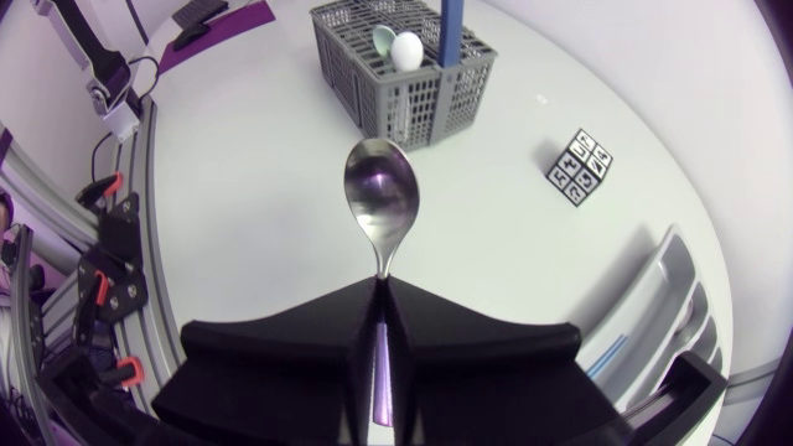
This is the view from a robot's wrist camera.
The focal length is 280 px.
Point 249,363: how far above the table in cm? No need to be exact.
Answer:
It's 22cm up.
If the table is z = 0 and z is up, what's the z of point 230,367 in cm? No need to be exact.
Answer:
It's 22cm up.
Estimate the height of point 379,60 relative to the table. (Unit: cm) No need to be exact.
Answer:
It's 12cm up.
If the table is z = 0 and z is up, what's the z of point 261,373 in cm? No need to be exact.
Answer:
Its height is 22cm.
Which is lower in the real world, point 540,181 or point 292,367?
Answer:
Point 540,181 is lower.
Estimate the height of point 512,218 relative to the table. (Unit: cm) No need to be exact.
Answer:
It's 0cm up.
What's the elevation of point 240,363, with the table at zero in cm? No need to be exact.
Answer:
Its height is 22cm.
